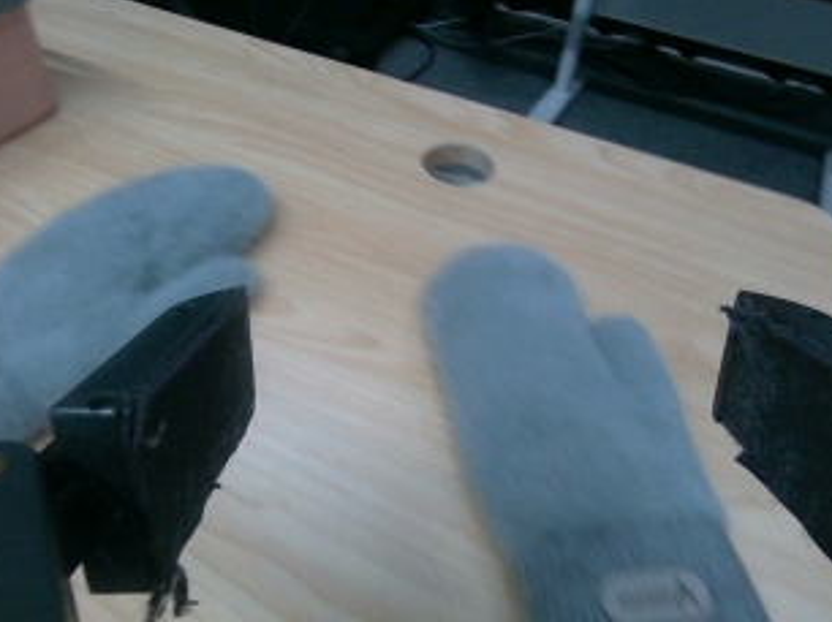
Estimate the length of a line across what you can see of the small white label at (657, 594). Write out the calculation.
Actual size ~ 3.6 cm
Opposite edges: (602, 594), (708, 594)
Apparent size = 708 - 602 = 106 px
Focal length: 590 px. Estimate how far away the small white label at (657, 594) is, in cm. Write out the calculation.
Distance from the camera = focal length * actual size / apparent size = 590 * 3.6 / 106 = 20.0 cm
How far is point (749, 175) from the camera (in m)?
1.448
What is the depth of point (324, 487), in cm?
24.2
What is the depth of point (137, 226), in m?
0.293
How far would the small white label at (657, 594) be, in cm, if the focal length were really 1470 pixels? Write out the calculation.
Distance from the camera = focal length * actual size / apparent size = 1470 * 3.6 / 106 = 49.9 cm
